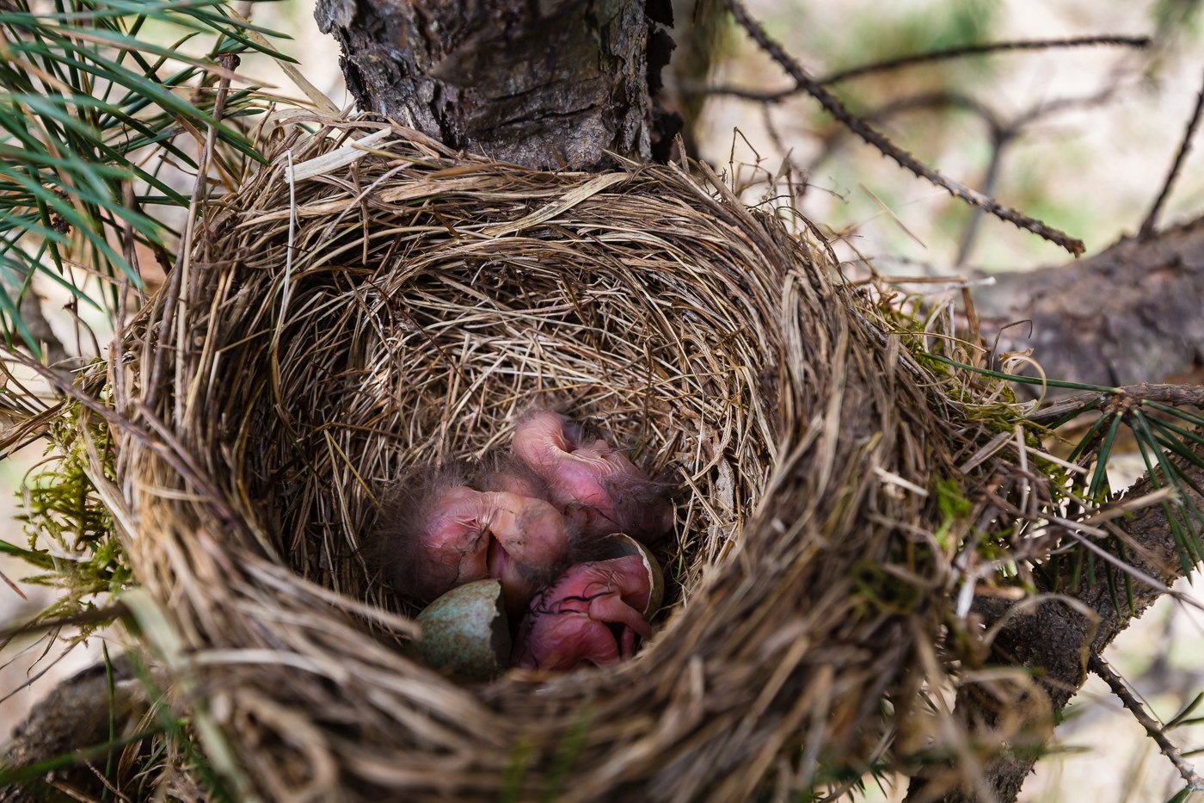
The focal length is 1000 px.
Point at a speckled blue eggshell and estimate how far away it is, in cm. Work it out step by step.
Position in the image: (466, 632)
Opposite edges: (451, 674), (485, 580)
Apparent size = √((485 − 451)² + (674 − 580)²) = 100 px
Actual size ≈ 1.8 cm
Distance = focal length × actual size ÷ apparent size = 1000 × 1.8 ÷ 100 = 18.0 cm
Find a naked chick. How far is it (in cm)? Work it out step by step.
Position in the image: (592, 478)
Opposite edges: (518, 424), (667, 533)
Apparent size = √((667 − 518)² + (533 − 424)²) = 185 px
Actual size ≈ 3.9 cm
Distance = focal length × actual size ÷ apparent size = 1000 × 3.9 ÷ 185 = 21.1 cm
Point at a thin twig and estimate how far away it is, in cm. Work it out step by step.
Position in the image: (923, 60)
Opposite edges: (691, 89), (1146, 39)
Apparent size = √((1146 − 691)² + (89 − 39)²) = 458 px
Actual size ≈ 12.1 cm
Distance = focal length × actual size ÷ apparent size = 1000 × 12.1 ÷ 458 = 26.4 cm
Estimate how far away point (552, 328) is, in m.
0.220
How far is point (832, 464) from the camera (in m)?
0.151
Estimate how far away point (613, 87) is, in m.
0.189
